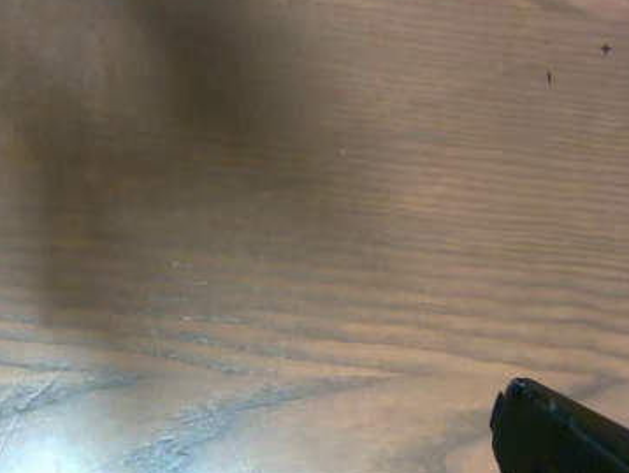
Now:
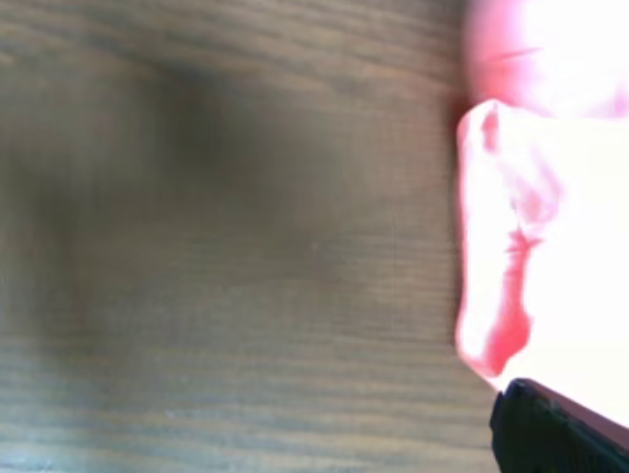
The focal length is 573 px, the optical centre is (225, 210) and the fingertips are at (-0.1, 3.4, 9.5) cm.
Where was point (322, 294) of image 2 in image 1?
[351, 201]
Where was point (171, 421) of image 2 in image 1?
[190, 325]
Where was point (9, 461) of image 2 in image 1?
[24, 361]
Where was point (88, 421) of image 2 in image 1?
[104, 323]
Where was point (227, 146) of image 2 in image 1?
[251, 42]
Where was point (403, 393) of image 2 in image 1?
[430, 305]
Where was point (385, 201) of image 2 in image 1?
[419, 104]
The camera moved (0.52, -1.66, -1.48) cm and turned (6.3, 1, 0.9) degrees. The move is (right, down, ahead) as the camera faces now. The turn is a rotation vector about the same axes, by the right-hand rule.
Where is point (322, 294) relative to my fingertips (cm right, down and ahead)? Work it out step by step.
In image 1: (351, 201)
Lens distortion: small
Without the rotation = (351, 201) rotated by (-6.3, -1, -0.9) degrees = (341, 262)
Disparity in y = 262 − 294 = -32 px
Pixels from centre = 262 − 210 = 52 px
Depth = (focal length × move down − pixels from centre × move ahead) ÷ disparity = (573 × (-1.66) − 52 × (-1.48)) ÷ (-32) = (-951.18 − (-76.96)) ÷ (-32) = -874.22 ÷ (-32) = 27.3 cm
Right of the camera = (x − centre x) × depth ÷ focal length = (322 − 225) × 27.3 ÷ 573 = 4.6 cm
Down from the camera = (y − centre y) × depth ÷ focal length = (294 − 210) × 27.3 ÷ 573 = 4.0 cm
Offset = (right, down, depth) − fingertips = (4.6, 4.0, 27.3) − (-0.1, 3.4, 9.5) = (4.7, 0.6, 17.8) cm
Between the fingers? no
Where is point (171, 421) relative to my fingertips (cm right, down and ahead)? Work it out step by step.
In image 1: (190, 325)
Lens distortion: small
Without the rotation = (190, 325) rotated by (-6.3, -1, -0.9) degrees = (181, 393)
Disparity in y = 393 − 421 = -28 px
Pixels from centre = 393 − 210 = 183 px
Depth = (focal length × move down − pixels from centre × move ahead) ÷ disparity = (573 × (-1.66) − 183 × (-1.48)) ÷ (-28) = (-951.18 − (-270.84)) ÷ (-28) = -680.34 ÷ (-28) = 24.3 cm
Right of the camera = (x − centre x) × depth ÷ focal length = (171 − 225) × 24.3 ÷ 573 = -2.3 cm
Down from the camera = (y − centre y) × depth ÷ focal length = (421 − 210) × 24.3 ÷ 573 = 8.9 cm
Offset = (right, down, depth) − fingertips = (-2.3, 8.9, 24.3) − (-0.1, 3.4, 9.5) = (-2.2, 5.5, 14.8) cm
Between the fingers? no
